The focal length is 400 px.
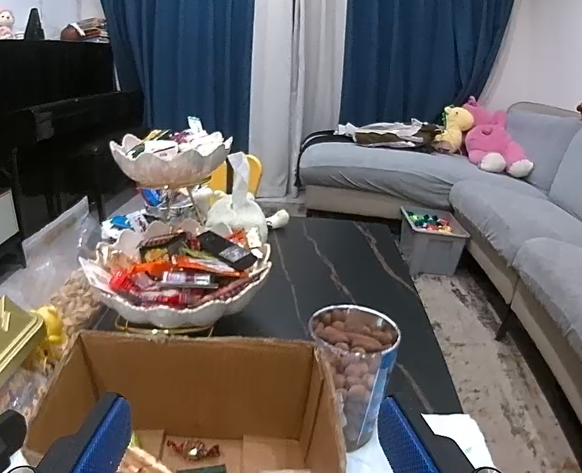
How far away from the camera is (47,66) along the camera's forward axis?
1.738 metres

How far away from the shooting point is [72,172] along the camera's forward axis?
72.25 inches

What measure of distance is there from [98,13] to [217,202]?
8.029 ft

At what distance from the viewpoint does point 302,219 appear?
1072mm

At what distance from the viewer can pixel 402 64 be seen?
241.2 cm

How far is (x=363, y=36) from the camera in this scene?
2.337 m

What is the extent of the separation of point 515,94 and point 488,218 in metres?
1.662

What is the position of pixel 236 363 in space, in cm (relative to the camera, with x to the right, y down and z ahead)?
(-4.9, 11.6, 34.7)

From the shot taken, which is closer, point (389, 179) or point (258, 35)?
point (389, 179)

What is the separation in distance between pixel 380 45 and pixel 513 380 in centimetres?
215.0

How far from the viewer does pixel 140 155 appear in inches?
20.74

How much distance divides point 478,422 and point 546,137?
1729 mm

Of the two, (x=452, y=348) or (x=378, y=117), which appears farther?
(x=378, y=117)

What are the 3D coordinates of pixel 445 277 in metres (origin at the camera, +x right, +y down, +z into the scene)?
(0.696, 0.169, 1.687)

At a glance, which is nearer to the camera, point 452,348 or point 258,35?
point 452,348

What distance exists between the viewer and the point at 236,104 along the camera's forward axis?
8.023 ft

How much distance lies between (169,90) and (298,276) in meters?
2.114

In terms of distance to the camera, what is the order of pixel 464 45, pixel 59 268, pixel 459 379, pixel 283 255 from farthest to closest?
1. pixel 464 45
2. pixel 459 379
3. pixel 283 255
4. pixel 59 268

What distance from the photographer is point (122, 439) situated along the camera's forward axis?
0.096 meters

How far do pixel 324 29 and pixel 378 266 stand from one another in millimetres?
2067

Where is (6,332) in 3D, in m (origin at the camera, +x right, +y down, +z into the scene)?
(-0.327, 0.102, 0.361)

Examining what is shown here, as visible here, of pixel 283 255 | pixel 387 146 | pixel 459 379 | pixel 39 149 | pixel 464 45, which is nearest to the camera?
pixel 283 255

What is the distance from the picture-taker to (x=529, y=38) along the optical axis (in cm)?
223.3
